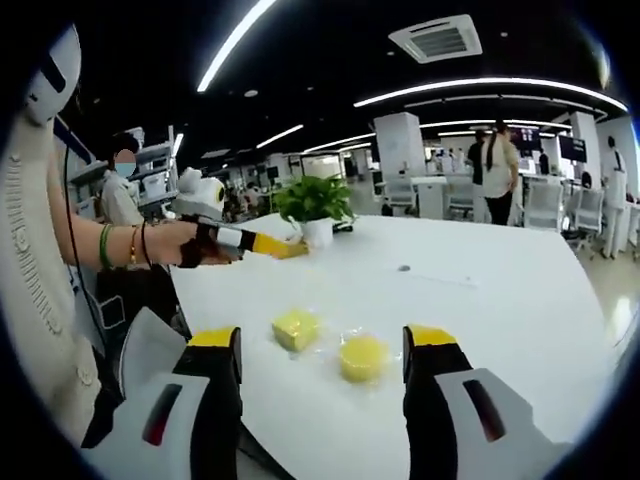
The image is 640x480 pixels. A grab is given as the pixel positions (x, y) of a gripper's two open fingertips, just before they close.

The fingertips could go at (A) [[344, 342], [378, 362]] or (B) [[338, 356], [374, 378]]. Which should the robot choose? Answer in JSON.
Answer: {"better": "B", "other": "finger_hits_object"}

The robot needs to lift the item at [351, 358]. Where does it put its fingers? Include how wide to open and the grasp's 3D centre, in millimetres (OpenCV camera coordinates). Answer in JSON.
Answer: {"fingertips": [[338, 363], [388, 358]], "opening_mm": 90, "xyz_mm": [75, 223, 322]}

